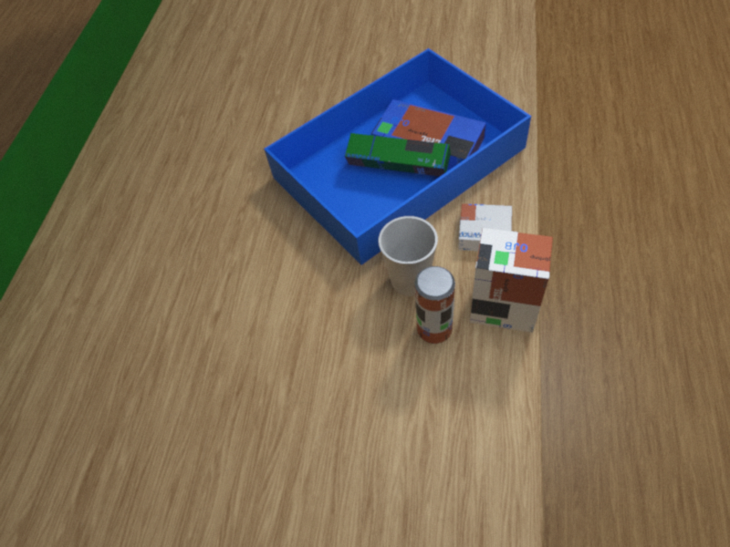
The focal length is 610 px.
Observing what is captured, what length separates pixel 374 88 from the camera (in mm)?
1122

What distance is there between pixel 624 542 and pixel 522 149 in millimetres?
1100

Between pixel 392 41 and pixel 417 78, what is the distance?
16.6 centimetres

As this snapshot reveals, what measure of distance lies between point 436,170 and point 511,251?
10.80 inches

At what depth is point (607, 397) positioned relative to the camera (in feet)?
5.81

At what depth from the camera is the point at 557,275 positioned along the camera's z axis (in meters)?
2.01

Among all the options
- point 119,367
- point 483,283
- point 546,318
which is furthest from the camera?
point 546,318

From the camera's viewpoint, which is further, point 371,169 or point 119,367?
point 371,169

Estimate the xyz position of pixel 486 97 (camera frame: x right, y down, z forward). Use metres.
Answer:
(0.219, -0.317, 1.089)

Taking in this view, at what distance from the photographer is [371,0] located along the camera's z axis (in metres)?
1.38

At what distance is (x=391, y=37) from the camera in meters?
1.30

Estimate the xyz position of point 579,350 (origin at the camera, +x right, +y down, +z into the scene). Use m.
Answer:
(0.659, 0.236, 1.859)

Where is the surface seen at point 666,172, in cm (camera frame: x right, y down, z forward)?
(109.8, -36.7, 220.7)

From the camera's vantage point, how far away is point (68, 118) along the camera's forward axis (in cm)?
115.2

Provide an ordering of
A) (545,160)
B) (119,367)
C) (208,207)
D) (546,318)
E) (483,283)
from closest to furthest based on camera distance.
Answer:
(483,283) → (119,367) → (208,207) → (546,318) → (545,160)

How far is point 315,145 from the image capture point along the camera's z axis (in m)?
1.12

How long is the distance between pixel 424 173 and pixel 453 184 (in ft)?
0.20

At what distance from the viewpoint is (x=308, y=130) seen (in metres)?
1.08

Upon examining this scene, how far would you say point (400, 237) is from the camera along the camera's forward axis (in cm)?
91.9

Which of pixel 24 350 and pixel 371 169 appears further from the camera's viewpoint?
pixel 371 169

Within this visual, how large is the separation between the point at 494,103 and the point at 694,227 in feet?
4.38

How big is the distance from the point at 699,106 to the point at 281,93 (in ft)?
6.20
